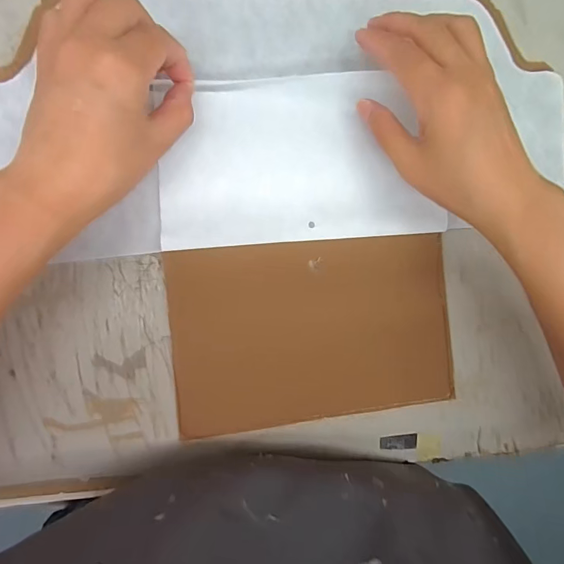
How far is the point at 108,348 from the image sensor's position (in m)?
0.28

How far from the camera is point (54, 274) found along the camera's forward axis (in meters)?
0.28

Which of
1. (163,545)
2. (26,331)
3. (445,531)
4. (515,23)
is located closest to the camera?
(163,545)

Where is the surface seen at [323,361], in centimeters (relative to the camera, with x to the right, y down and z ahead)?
(3.3, 6.0, 31.6)

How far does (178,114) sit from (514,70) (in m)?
0.26

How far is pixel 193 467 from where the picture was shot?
0.25m

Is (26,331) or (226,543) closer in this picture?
(226,543)

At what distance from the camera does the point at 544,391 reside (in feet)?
1.06

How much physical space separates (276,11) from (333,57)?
5.0 cm

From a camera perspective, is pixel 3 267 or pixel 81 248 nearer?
pixel 3 267

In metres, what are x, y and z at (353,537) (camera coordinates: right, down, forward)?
(0.038, 0.134, 0.221)

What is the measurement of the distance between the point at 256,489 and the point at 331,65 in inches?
11.07

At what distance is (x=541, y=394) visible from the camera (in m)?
0.32

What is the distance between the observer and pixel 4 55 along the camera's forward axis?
0.27 m

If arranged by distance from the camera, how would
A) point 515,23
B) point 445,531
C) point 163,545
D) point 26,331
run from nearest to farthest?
point 163,545, point 445,531, point 26,331, point 515,23

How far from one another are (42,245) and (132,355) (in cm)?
10.5

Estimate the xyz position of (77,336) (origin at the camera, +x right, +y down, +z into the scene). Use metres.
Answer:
(-0.136, 0.036, 0.283)

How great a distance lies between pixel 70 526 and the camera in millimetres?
203

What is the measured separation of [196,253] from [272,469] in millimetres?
145

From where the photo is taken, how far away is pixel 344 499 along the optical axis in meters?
0.24

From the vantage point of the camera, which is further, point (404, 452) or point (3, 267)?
point (404, 452)

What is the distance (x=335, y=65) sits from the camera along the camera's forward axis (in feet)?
0.95

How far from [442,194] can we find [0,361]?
30.0 cm
